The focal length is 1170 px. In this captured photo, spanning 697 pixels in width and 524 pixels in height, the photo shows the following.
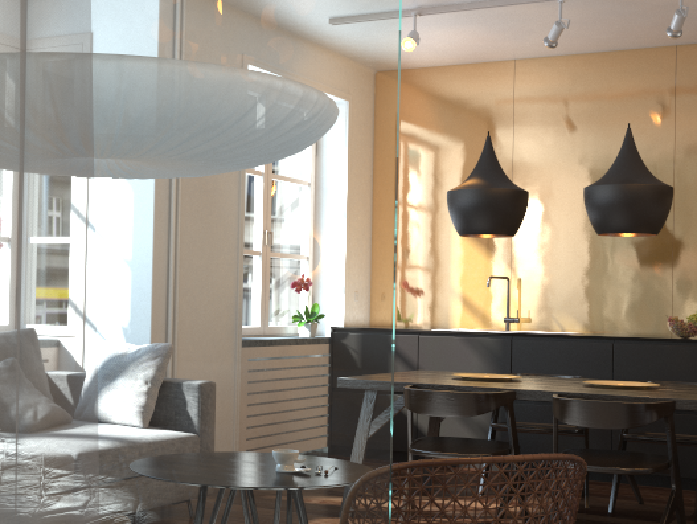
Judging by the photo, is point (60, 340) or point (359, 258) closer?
point (60, 340)

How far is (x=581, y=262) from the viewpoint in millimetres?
8132

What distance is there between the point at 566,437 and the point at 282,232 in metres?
5.77

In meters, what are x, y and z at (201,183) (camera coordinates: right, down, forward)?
(-0.25, -0.14, 2.01)

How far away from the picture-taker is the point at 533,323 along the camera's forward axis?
8251mm

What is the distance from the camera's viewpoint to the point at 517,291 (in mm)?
8307

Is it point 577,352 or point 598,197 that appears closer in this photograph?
point 598,197

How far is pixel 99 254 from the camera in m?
2.09

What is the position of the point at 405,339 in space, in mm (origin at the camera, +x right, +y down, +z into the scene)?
(374, 518, 7888)

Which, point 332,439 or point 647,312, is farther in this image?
point 647,312

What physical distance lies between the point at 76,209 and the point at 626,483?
663 centimetres

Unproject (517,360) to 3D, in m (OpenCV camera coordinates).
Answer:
(1.06, 0.63, 7.56)

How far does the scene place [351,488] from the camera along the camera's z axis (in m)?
1.86

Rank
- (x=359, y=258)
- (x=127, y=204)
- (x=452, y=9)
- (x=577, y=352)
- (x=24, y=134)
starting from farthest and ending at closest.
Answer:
1. (x=577, y=352)
2. (x=452, y=9)
3. (x=127, y=204)
4. (x=359, y=258)
5. (x=24, y=134)

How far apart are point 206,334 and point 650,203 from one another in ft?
13.2

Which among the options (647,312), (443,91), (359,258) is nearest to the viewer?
(359,258)

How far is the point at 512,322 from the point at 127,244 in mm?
6296

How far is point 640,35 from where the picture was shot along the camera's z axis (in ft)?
25.1

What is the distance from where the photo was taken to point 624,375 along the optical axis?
23.9 feet

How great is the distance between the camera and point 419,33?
7.60m

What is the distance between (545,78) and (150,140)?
6.54 metres

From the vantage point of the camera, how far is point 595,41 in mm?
7830

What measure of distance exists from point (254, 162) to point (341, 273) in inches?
9.8
